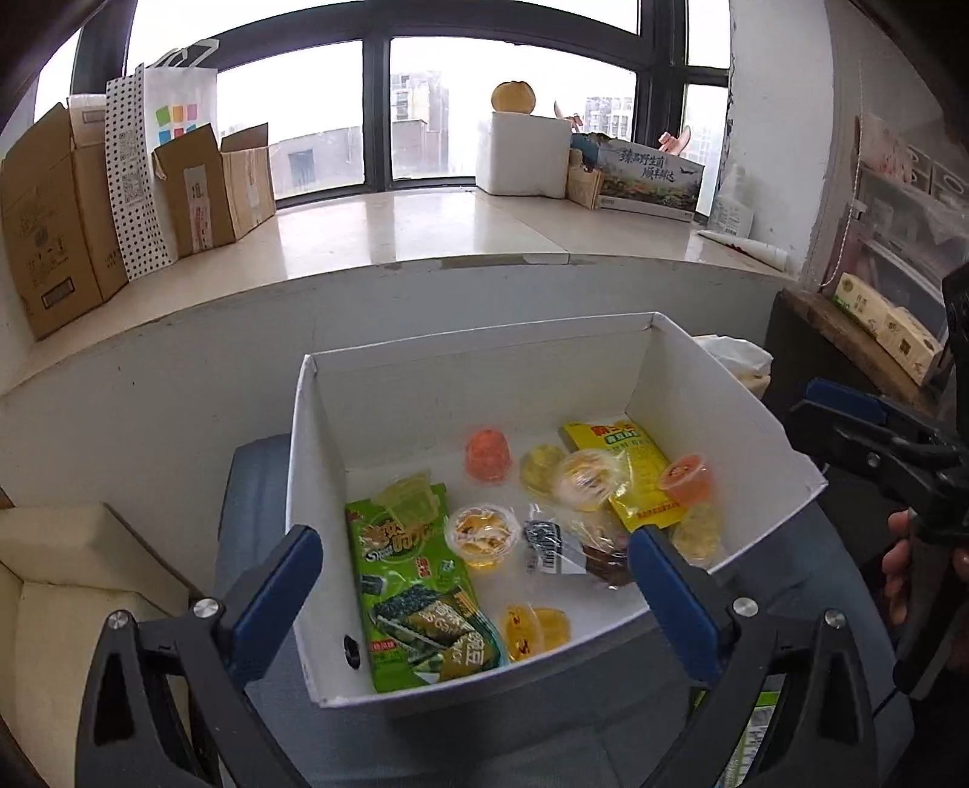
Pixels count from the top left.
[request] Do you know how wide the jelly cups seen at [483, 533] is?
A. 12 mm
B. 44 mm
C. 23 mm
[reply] B.
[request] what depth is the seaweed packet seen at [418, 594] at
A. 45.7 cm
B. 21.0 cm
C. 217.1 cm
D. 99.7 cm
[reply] B.
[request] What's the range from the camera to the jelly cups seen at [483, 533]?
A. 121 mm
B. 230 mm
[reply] B.
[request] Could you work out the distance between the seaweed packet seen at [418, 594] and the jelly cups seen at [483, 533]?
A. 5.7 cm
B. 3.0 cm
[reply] A.
